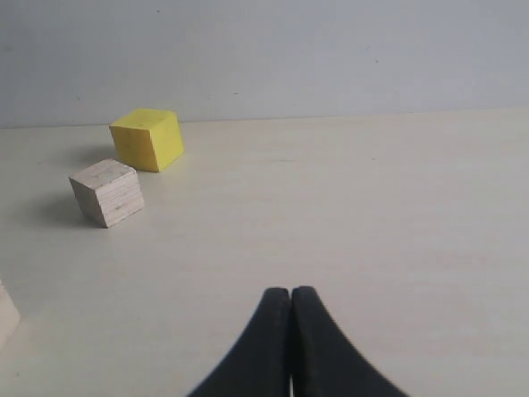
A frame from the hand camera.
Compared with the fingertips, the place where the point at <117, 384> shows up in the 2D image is lower.
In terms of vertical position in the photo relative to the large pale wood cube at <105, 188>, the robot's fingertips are further down.
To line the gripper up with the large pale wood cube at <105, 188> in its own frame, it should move 18.1 centimetres to the left and 7.7 centimetres down.
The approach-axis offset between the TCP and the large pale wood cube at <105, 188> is 33.1 centimetres.
